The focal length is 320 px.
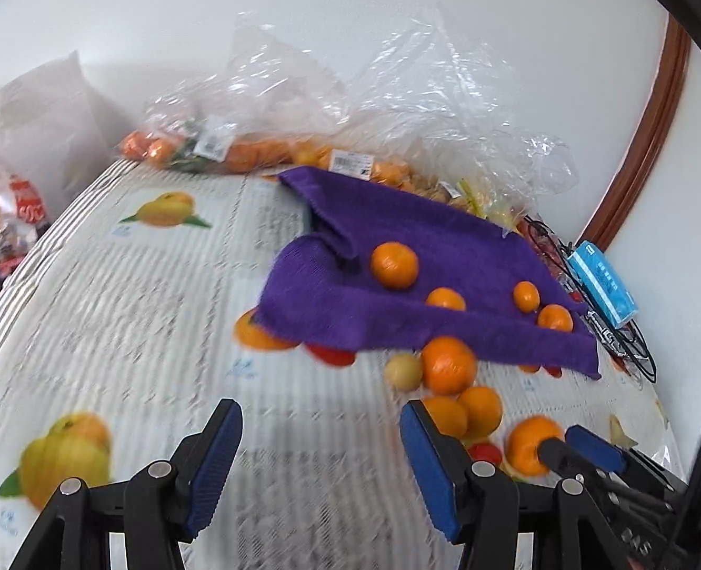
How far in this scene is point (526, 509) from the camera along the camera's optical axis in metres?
0.059

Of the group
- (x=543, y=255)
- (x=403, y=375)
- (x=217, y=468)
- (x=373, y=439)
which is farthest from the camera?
(x=543, y=255)

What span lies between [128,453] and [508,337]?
0.909 feet

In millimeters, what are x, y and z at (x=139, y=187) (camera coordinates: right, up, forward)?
(-221, 113, 283)

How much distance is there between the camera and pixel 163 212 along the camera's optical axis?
26.0 cm

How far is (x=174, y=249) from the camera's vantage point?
0.756 feet

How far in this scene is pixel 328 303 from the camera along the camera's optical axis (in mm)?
196

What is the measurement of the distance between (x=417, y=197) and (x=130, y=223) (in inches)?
12.41

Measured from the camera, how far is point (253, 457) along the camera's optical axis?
13.9 cm

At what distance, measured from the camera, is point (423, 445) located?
88 mm

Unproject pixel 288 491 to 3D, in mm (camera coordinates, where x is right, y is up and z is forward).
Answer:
(-29, -99, 131)

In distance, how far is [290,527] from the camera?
116 mm

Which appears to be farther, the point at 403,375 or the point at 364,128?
the point at 364,128

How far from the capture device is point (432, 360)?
0.663 feet

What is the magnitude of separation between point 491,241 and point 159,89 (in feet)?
1.815

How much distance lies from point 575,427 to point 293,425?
210 mm

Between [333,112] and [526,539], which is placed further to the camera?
[333,112]

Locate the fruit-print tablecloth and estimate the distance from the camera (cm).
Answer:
(127, 326), 16.6 cm
